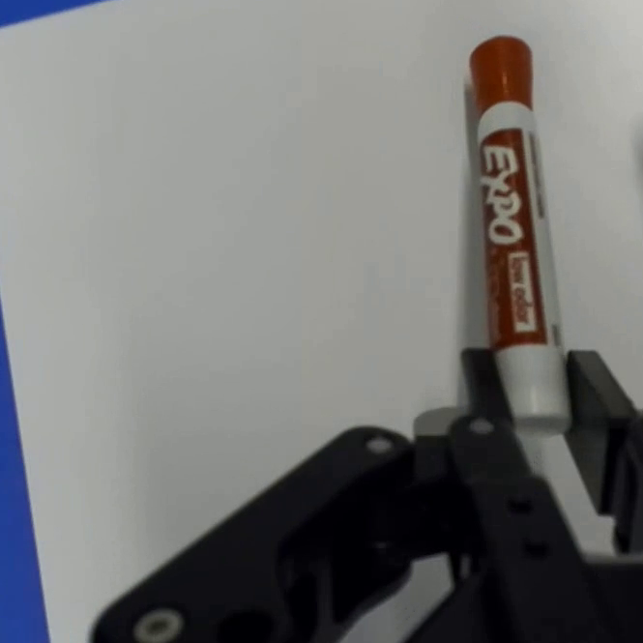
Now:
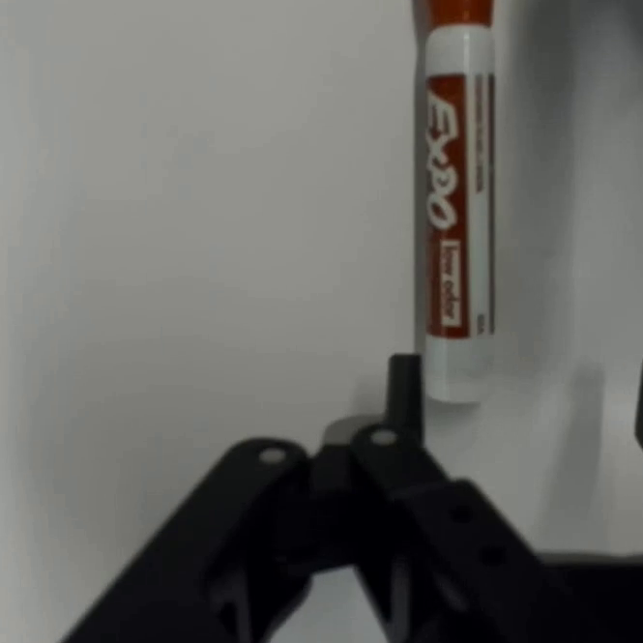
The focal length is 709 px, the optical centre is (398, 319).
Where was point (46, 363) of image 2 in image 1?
hidden
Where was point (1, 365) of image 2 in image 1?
hidden
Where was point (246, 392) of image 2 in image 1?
hidden
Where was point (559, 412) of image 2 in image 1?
out of view
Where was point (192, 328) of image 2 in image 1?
hidden
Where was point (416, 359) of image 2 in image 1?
on the gripper
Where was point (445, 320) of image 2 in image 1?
moved
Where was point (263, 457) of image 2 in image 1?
on the gripper
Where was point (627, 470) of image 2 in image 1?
out of view
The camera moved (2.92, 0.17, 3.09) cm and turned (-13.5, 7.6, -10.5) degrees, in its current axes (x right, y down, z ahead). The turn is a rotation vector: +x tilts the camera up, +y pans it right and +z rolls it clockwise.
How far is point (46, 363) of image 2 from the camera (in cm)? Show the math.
In image 1: hidden, so can't triangulate
Depth ~ 21.0 cm
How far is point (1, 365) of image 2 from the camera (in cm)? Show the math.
In image 1: hidden, so can't triangulate
Depth ~ 21.1 cm
